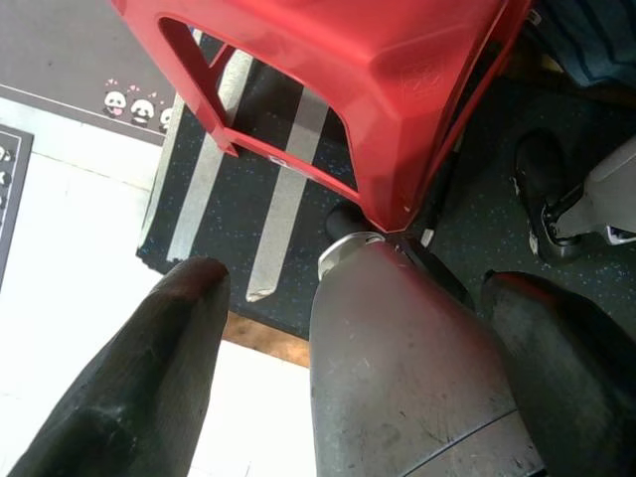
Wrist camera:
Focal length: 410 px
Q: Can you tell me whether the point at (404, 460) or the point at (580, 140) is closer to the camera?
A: The point at (404, 460).
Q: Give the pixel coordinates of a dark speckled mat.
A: (259, 190)
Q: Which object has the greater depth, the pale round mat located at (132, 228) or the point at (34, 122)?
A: Not visible.
